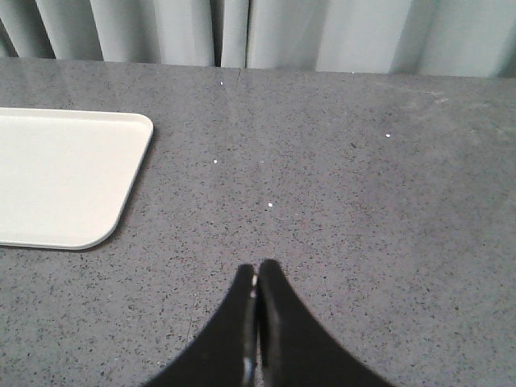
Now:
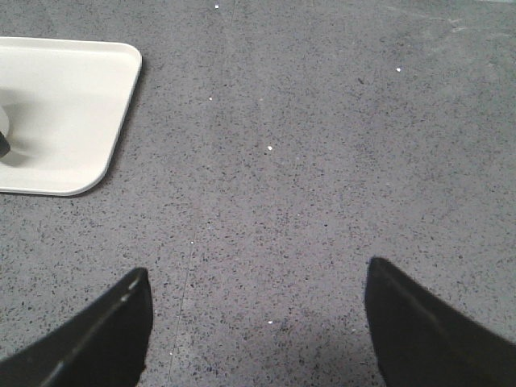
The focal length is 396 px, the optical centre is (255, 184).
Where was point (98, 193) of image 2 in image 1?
[107, 248]
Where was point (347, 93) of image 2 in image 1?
[341, 156]
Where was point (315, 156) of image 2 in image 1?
[313, 212]
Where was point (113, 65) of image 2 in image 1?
[126, 133]
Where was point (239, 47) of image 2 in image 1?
[241, 116]
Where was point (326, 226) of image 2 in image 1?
[325, 278]
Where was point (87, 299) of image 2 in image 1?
[91, 350]
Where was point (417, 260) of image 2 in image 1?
[414, 312]
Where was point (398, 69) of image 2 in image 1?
[388, 135]
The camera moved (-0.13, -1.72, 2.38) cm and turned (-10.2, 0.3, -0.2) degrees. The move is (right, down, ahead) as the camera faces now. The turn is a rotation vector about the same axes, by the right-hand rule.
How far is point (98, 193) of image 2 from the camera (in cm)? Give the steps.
Match in image 1: (107, 248)
Lens distortion: small
Corrected for the turn = (107, 248) rotated by (10.2, -0.3, 0.2) degrees = (106, 176)
Shift in y = 176 − 193 = -17 px
Pixels from centre = 176 − 184 = -8 px
Depth = (focal length × move down − pixels from centre × move ahead) ÷ shift = (396 × (-1.72) − (-8) × 2.38) ÷ (-17) = (-681.12 − (-19.04)) ÷ (-17) = -662.08 ÷ (-17) = 38.9 cm
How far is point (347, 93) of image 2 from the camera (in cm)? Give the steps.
Match in image 1: (341, 156)
Lens distortion: small
Corrected for the turn = (341, 156) rotated by (10.2, -0.3, 0.2) degrees = (342, 84)
Shift in y = 84 − 93 = -9 px, too small to triangulate
Depth by eye ≈ 46.6 cm
